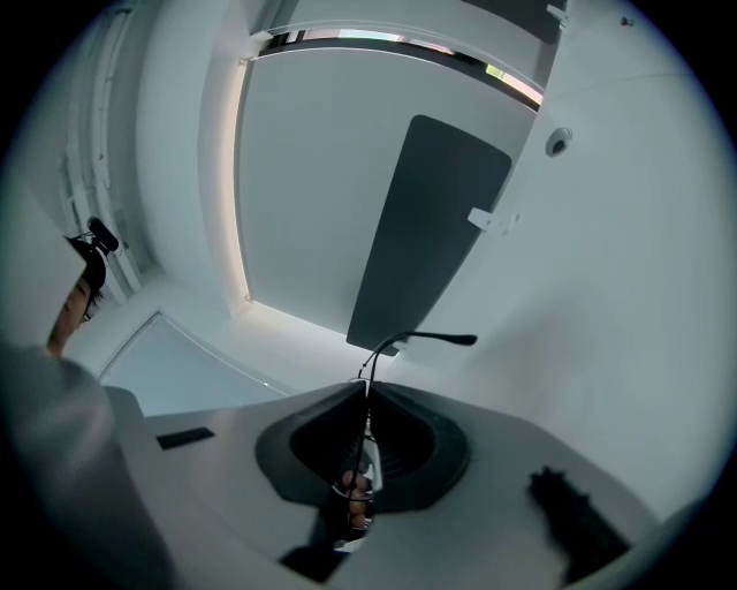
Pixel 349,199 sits 54.2 cm from the camera.
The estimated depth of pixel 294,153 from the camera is 46.7 cm.
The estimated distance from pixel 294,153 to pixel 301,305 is 71.9 cm.
